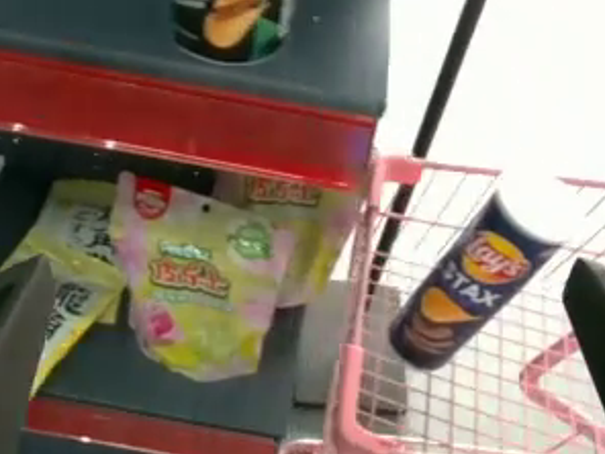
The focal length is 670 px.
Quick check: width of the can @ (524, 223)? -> That'd be about 6 centimetres.
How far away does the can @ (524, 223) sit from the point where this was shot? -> I'd say 48 centimetres.
